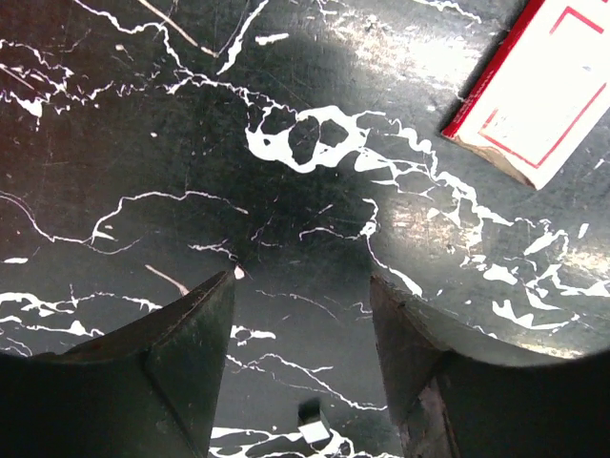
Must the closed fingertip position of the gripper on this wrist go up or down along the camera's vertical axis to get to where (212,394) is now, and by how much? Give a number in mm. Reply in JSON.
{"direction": "down", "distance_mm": 32}

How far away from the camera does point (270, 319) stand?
16.7 cm

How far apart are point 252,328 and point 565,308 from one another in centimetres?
14.0

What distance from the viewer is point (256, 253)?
0.507ft

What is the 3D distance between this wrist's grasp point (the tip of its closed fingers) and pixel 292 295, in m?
0.016

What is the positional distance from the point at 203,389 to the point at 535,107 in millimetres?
138

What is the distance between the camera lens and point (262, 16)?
122 millimetres

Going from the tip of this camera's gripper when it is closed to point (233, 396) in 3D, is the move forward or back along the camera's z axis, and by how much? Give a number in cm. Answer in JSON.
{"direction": "forward", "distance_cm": 3.6}

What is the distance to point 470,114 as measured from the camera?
0.125 m

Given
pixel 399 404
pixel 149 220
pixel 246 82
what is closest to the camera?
pixel 399 404

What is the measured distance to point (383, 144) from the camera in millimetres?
137

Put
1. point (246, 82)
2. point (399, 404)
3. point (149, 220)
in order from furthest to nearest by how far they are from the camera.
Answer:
point (149, 220), point (246, 82), point (399, 404)

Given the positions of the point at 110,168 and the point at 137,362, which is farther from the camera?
the point at 110,168

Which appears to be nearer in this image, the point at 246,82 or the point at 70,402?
the point at 70,402

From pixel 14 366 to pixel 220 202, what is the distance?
10.8cm

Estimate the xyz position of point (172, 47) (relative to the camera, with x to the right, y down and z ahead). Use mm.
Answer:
(-46, -63, 126)

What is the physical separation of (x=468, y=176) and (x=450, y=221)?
1.9 centimetres

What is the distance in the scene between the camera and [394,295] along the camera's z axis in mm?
116

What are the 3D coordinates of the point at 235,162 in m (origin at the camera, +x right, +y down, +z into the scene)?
(-0.027, -0.026, 0.140)

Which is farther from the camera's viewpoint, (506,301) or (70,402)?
(506,301)

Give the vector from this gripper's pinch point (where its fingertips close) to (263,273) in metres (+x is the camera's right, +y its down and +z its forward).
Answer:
(-0.016, -0.002, 0.009)

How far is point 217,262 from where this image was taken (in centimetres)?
15.7

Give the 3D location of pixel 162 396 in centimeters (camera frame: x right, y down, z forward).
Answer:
(-3.0, 3.4, 7.7)

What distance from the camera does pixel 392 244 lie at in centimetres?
15.2

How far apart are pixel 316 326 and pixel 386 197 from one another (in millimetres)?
66

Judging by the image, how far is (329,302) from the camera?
163mm

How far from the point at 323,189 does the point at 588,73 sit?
94mm
